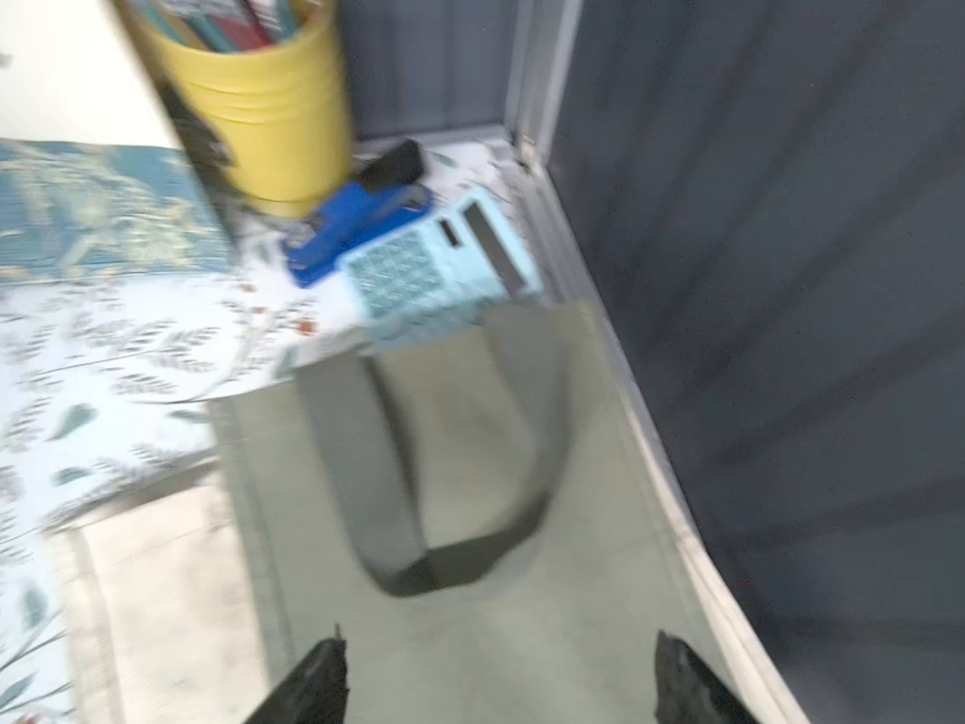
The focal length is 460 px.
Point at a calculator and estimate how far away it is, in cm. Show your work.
Location: (456, 263)
Opposite edges: (361, 306), (518, 236)
Size in pixels = sqrt((518 - 361)**2 + (306 - 236)**2) = 172 px
Actual size ~ 14.8 cm
Distance = focal length * actual size / size in pixels = 460 * 14.8 / 172 = 39.6 cm
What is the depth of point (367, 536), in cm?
26.1
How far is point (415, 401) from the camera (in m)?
0.27
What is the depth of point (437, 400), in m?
0.28
